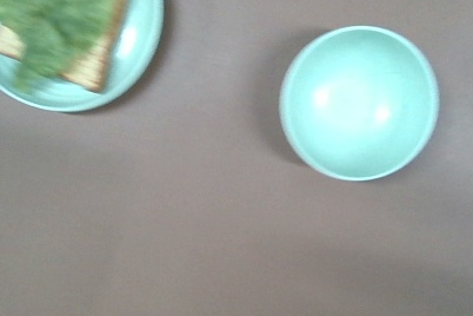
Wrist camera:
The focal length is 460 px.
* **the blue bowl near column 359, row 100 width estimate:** 137 mm
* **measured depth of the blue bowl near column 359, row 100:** 442 mm
